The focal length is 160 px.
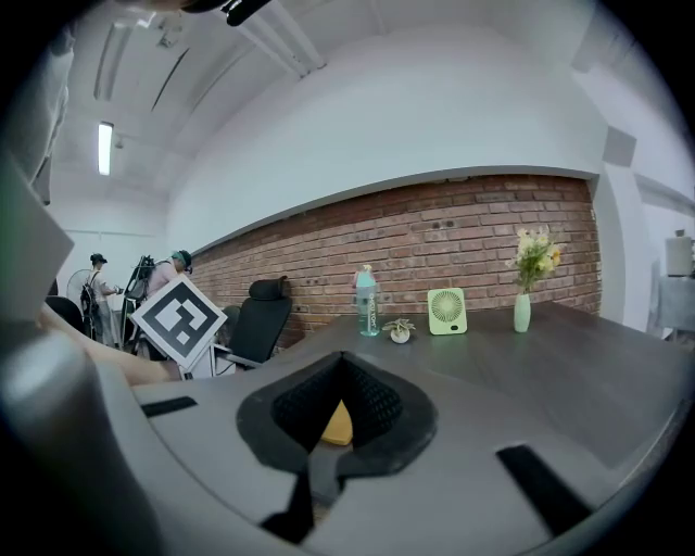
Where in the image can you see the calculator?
(339, 427)

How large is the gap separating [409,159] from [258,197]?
3.305ft

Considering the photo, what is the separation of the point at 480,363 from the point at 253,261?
150.5 cm

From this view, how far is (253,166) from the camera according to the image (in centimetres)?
106.9

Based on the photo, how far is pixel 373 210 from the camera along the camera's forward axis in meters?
0.88

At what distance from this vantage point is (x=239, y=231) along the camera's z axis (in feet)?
3.87

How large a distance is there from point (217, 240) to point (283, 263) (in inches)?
32.26

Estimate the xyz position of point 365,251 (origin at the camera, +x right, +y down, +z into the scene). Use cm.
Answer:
(10.4, -12.6, 90.3)

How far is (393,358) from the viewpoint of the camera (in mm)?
420

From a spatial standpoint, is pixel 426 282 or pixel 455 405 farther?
pixel 426 282

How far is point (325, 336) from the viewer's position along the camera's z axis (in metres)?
0.65

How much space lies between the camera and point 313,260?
1.03 m

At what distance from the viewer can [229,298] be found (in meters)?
1.45

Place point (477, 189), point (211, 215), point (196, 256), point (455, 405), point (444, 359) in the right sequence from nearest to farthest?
point (455, 405) < point (444, 359) < point (477, 189) < point (211, 215) < point (196, 256)

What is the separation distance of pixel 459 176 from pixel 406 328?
76.6 cm

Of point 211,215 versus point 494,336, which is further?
point 211,215

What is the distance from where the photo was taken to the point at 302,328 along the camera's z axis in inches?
42.80

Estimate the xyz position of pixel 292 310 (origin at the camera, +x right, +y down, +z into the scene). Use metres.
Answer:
(-0.384, 0.256, 1.115)
